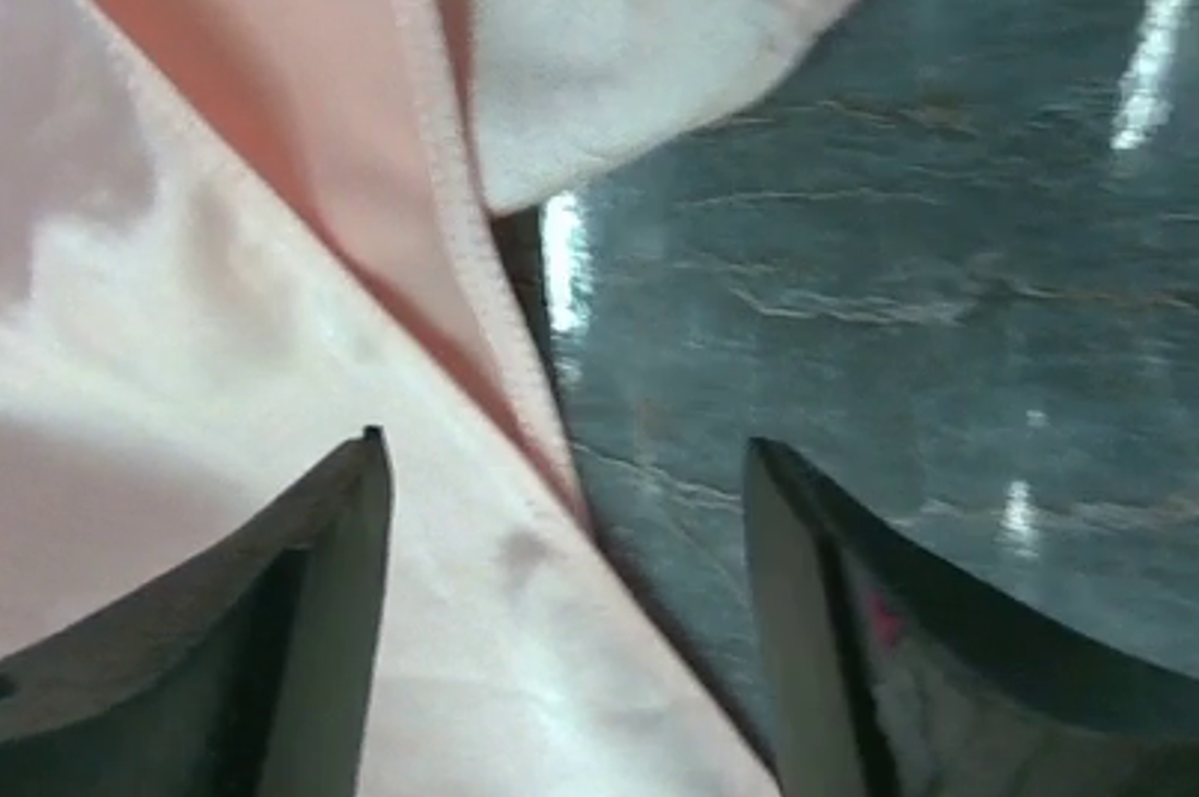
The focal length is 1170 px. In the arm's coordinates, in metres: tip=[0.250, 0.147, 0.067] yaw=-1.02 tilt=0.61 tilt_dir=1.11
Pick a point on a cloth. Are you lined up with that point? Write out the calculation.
Cloth: at (81, 141)
Where the gripper would land if lowered vertically: (681, 320)
Gap right in the image ≈ -0.112 m
Gap up in the image ≈ 0.026 m
Image right, in the arm's axes = (cos(yaw), sin(yaw)) = (cos(-1.02), sin(-1.02)) = (0.523, -0.852)
Image up, in the arm's axes = (-sin(yaw), cos(yaw)) = (0.852, 0.523)
Move = gap right · image right + gap up · image up = -0.112 · (0.523, -0.852) + 0.026 · (0.852, 0.523) = (-0.036, 0.109) m
Goal = tip + move = (0.250, 0.147) + (-0.036, 0.109) = (0.214, 0.256) m
Distance to move = √((-0.036)² + 0.109²) = 0.115 m
Lined up (within 0.02 m)? 0.115 ≥ 0.02, so no
